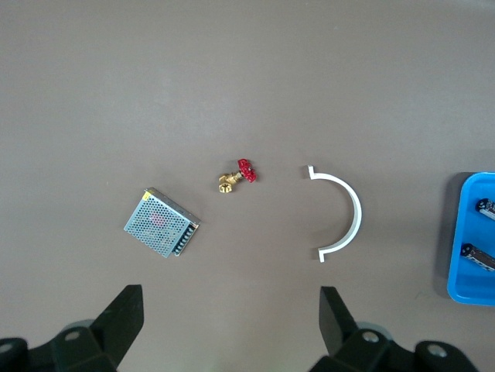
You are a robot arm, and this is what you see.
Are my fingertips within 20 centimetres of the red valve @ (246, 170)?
No
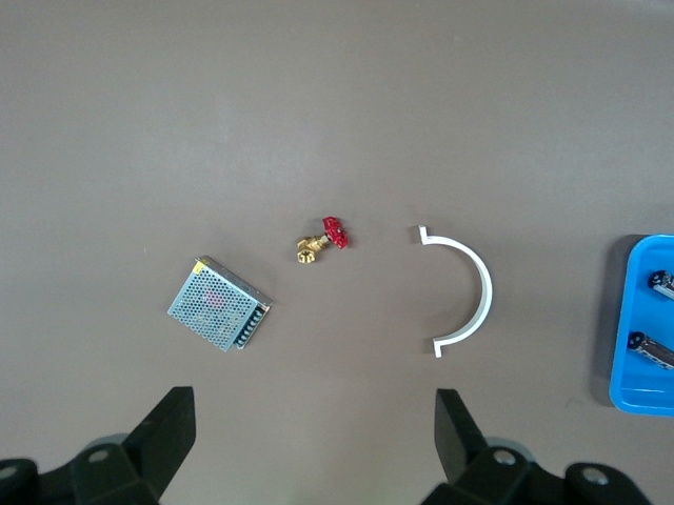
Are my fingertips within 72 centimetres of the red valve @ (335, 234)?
Yes
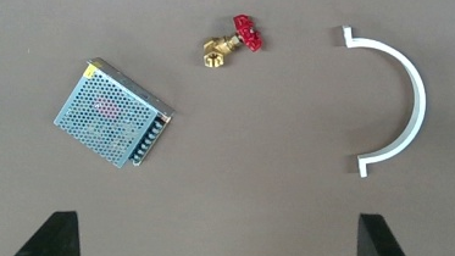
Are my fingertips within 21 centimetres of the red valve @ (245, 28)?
No
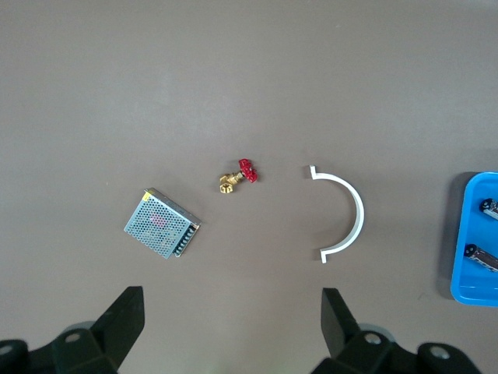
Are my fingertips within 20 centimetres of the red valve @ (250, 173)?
No
